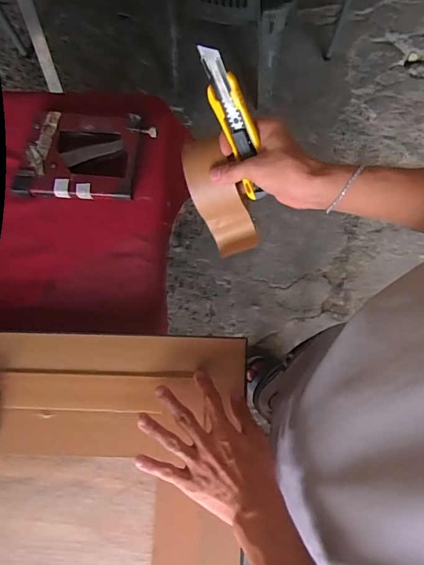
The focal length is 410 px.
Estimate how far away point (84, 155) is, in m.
0.556
